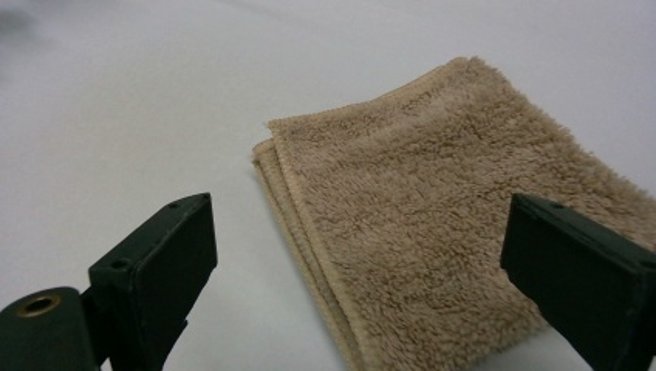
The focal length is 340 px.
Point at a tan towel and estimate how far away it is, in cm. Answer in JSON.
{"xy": [392, 172], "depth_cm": 15.0}
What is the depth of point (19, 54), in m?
0.291
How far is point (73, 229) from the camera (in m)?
0.174
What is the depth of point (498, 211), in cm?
13.5
